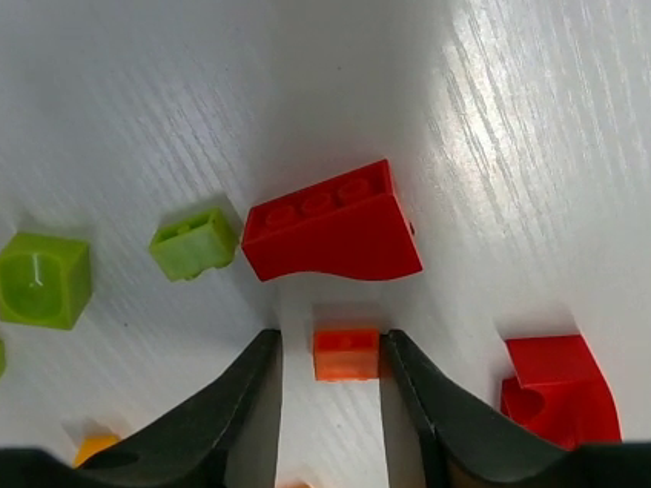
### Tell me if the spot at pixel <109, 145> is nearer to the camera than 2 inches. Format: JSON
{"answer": false}

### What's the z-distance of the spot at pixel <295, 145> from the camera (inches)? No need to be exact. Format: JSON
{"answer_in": 5}

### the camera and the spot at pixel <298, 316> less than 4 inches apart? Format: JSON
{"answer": false}

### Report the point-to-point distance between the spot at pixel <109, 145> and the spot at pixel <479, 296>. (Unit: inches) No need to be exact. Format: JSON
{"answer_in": 4}

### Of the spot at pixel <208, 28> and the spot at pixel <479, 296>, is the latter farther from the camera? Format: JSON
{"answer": true}

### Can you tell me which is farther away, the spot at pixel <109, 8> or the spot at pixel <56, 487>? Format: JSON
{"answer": "spot at pixel <109, 8>"}

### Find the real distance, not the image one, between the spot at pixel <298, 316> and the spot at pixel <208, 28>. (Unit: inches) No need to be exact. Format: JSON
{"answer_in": 3}

